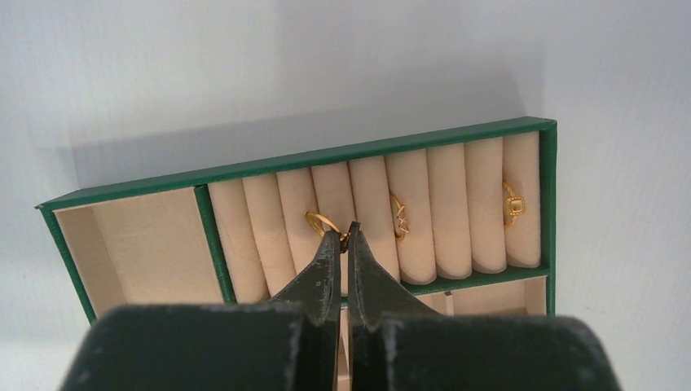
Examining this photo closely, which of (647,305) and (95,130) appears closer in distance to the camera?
(95,130)

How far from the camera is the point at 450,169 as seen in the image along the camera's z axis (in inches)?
5.79

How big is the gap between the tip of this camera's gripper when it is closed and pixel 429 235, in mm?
37

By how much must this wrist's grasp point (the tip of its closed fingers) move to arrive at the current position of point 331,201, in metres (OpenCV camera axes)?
(-0.006, -0.014, 0.000)

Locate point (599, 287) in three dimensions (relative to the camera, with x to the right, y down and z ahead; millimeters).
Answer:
(134, 49, 186)

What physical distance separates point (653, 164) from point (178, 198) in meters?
0.229

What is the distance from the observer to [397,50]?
152 millimetres

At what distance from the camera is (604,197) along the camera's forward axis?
172 mm

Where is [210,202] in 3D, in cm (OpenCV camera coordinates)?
(-5.9, 0.3, 15.1)

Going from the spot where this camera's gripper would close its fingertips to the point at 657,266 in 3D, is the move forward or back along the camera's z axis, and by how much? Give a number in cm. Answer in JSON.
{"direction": "forward", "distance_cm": 3.3}

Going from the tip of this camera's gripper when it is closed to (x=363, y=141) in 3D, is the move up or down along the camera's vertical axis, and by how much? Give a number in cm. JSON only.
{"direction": "up", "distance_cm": 4.2}

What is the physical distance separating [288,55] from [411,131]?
0.064 meters

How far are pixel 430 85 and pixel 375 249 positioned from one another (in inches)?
3.02

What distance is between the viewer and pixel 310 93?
156 mm

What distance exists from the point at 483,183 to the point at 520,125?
0.028 metres

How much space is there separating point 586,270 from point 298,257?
150mm

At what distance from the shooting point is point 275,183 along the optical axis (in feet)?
0.489

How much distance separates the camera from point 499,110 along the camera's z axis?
15.9 cm

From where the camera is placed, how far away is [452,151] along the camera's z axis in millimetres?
145

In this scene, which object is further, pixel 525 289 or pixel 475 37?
pixel 525 289

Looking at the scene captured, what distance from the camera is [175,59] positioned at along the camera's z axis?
0.151 m

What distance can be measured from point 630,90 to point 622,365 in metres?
0.154

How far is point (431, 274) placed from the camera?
0.524 ft

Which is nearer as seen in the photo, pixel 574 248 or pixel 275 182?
pixel 275 182

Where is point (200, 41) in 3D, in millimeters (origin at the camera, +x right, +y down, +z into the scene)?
(-64, -66, 149)
